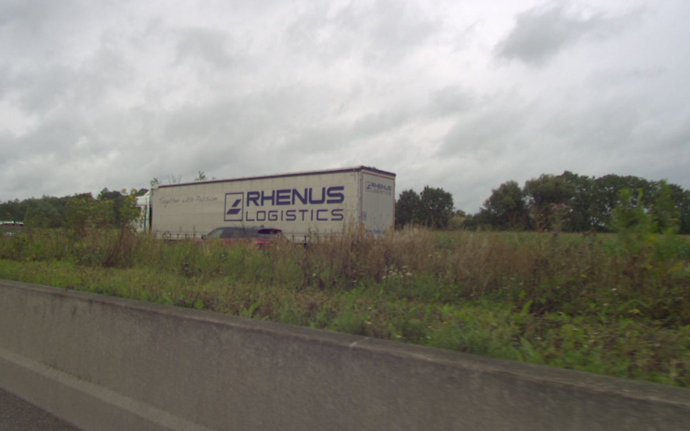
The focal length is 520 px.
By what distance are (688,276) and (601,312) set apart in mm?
516

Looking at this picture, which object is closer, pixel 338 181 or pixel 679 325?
pixel 679 325

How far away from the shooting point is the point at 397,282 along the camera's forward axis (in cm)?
473

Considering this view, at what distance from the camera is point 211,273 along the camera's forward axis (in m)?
5.87

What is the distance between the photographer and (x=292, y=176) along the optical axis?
70.9ft

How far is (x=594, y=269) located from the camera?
358 cm

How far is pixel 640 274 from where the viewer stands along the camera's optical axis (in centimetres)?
357

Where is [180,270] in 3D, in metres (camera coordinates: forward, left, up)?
(6.22, 2.03, -0.66)

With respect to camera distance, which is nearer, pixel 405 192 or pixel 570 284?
pixel 570 284

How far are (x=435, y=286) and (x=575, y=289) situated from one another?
1.09 meters

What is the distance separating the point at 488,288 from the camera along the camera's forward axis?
3988mm

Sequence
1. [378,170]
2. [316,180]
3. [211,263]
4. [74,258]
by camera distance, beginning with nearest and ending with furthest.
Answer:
1. [211,263]
2. [74,258]
3. [378,170]
4. [316,180]

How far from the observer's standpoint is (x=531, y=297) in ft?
12.2

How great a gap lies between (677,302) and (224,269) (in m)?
4.28

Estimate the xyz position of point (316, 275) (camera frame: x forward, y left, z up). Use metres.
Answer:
(4.90, 0.28, -0.55)

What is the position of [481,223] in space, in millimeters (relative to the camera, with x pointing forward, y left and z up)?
(4792, -1203, -74)

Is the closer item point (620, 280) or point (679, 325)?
point (679, 325)

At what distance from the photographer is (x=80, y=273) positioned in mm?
6258

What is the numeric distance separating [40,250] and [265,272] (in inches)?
207

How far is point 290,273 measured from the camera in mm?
5217

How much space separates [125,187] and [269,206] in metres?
15.4

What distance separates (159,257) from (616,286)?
16.5ft

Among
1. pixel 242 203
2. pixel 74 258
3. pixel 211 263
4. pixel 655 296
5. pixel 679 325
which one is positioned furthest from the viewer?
pixel 242 203
